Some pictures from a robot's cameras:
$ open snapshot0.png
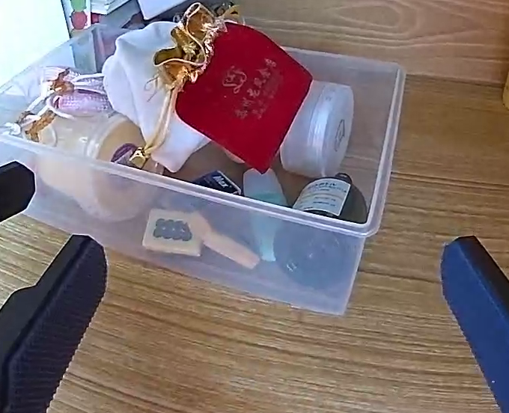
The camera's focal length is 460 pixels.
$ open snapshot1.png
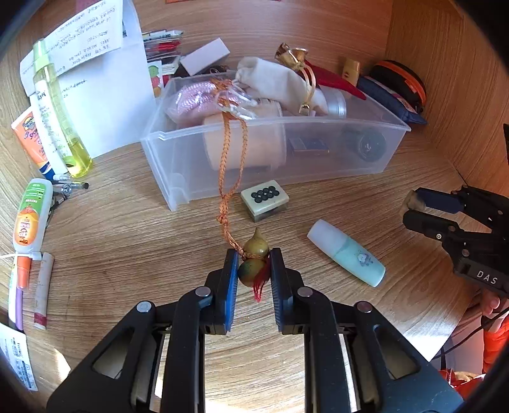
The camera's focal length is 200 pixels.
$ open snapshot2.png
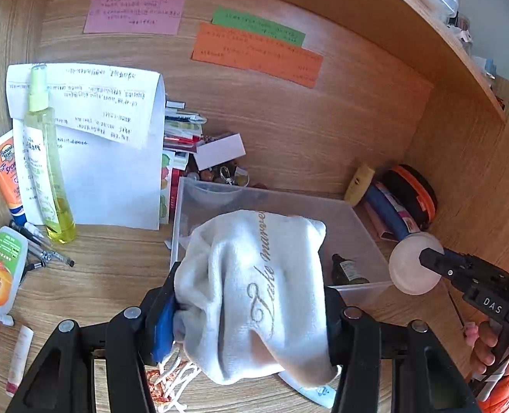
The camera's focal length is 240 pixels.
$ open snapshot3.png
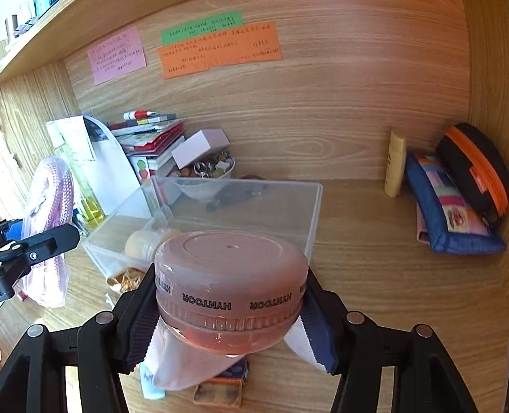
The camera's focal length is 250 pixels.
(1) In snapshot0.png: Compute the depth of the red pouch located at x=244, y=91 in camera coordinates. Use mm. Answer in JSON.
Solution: {"result_mm": 252}
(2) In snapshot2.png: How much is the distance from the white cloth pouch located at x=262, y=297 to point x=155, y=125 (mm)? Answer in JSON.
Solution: {"result_mm": 203}
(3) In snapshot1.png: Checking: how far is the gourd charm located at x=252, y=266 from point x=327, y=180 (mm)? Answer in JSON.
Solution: {"result_mm": 134}
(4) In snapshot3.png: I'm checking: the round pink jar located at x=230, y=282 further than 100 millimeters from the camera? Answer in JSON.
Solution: {"result": false}
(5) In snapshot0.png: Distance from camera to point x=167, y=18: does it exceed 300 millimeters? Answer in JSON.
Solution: {"result": true}
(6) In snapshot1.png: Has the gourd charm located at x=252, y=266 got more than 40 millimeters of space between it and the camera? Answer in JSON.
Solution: {"result": true}
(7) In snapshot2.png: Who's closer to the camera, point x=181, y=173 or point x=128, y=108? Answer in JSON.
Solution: {"result": "point x=128, y=108"}
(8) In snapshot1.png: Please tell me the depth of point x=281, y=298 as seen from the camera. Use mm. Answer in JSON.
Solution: {"result_mm": 74}
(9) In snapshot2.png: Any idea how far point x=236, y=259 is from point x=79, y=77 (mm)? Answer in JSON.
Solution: {"result_mm": 205}
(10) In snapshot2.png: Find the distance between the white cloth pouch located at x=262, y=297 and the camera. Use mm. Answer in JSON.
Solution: {"result_mm": 76}
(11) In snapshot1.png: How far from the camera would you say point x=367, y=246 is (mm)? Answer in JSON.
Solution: {"result_mm": 146}
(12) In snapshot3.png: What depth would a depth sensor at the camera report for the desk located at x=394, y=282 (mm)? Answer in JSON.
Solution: {"result_mm": 241}
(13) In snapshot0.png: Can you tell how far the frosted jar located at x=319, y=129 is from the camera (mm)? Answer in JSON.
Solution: {"result_mm": 267}
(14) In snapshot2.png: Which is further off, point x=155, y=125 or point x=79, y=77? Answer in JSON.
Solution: {"result": "point x=155, y=125"}
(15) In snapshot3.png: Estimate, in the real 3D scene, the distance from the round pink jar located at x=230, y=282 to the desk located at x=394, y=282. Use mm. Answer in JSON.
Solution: {"result_mm": 244}
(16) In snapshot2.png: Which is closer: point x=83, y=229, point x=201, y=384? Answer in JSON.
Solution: {"result": "point x=201, y=384"}
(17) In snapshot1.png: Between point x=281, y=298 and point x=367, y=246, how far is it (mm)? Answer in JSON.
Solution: {"result_mm": 113}
